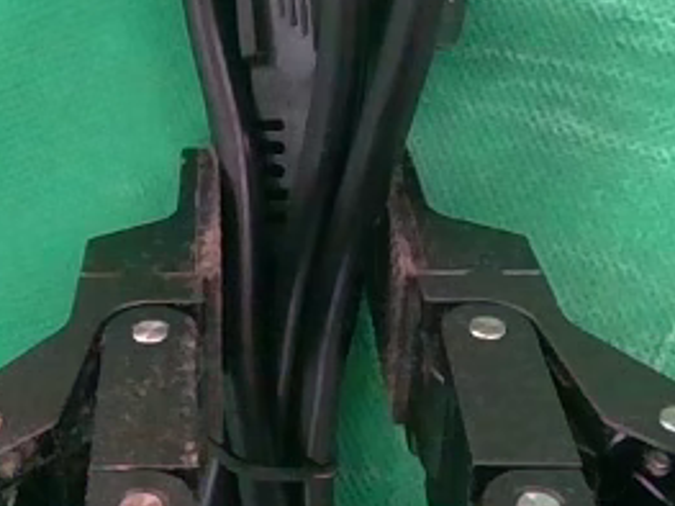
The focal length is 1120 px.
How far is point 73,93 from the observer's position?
16.9cm

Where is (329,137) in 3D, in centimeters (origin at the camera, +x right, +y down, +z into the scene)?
(-0.1, -1.4, 13.8)

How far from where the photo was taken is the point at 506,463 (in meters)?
0.102

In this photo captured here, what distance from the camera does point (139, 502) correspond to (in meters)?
0.095

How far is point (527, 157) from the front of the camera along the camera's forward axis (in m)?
0.162

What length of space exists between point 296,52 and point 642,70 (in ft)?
0.166

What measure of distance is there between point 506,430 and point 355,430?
0.192ft

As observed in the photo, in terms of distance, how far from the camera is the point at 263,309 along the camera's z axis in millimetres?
146

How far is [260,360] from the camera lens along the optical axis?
0.146 metres

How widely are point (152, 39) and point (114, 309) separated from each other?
59 mm

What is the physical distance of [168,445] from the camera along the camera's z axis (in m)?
0.102

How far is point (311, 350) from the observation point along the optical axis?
0.145 metres

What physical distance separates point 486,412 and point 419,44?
4.6 cm

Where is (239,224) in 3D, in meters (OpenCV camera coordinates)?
(-0.013, -0.004, 0.146)

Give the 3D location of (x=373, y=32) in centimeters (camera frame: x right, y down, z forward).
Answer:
(0.4, -2.7, 13.8)

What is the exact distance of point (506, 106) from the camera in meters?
0.163

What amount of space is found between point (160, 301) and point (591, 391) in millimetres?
46
